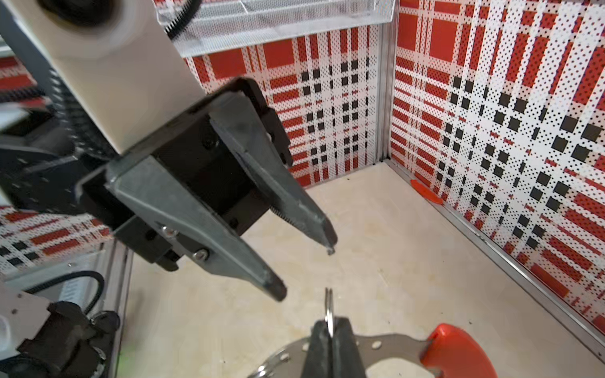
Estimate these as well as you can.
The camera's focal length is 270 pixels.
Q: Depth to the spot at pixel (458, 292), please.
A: 48.1 centimetres
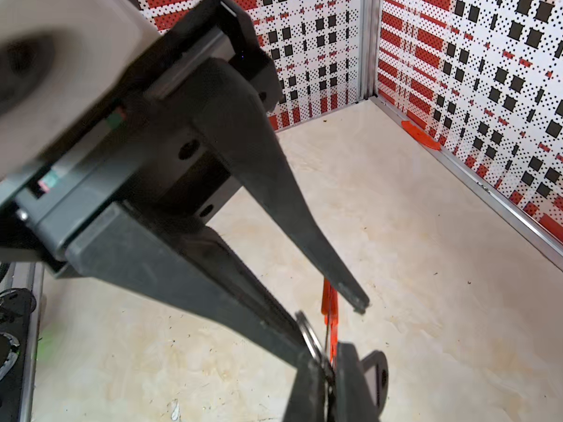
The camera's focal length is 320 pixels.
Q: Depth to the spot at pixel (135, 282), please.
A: 9.8 centimetres
